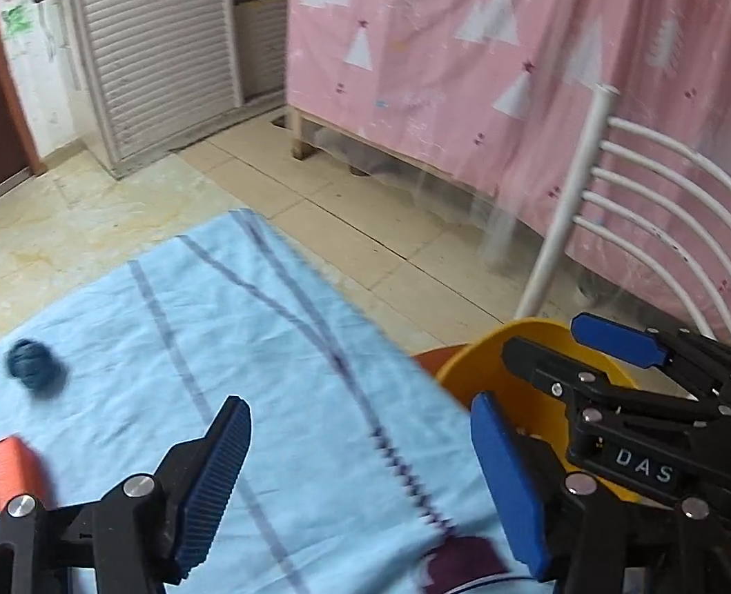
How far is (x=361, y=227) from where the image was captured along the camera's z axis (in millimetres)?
1504

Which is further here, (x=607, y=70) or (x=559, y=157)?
(x=559, y=157)

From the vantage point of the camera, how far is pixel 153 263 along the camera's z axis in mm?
296

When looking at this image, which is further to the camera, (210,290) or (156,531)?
(210,290)

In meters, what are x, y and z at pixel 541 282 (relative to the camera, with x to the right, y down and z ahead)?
(0.255, -0.021, 0.579)

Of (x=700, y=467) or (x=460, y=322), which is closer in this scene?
(x=700, y=467)

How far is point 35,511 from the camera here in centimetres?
5.7

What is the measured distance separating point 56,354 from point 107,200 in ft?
5.60

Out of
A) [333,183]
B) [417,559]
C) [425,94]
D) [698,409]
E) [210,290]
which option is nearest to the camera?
[698,409]

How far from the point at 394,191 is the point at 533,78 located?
0.76 meters

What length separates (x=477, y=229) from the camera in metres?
1.46

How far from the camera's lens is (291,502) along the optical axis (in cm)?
19.4

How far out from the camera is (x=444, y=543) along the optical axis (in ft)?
0.60

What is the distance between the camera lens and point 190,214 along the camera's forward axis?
59.99 inches

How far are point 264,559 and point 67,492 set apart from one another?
0.12 metres

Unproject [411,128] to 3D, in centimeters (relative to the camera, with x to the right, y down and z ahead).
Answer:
(15.1, -55.1, 131.1)

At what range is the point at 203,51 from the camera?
164.9cm

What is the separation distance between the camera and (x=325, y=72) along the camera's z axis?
138.8 cm

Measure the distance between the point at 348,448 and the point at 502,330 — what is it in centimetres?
24.7

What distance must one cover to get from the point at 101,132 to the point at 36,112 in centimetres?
64.8

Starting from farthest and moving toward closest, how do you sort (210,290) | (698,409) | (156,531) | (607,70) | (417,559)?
(607,70) > (210,290) > (417,559) > (698,409) > (156,531)

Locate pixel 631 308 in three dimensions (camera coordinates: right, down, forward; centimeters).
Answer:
(85.8, 3.8, 117.9)

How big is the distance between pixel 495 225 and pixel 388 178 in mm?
528
